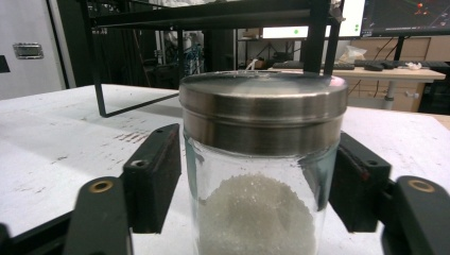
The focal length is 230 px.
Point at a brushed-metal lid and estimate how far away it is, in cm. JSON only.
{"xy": [267, 114], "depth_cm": 4.3}
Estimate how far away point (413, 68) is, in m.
1.17
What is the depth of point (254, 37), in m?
2.92
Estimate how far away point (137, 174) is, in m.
0.07
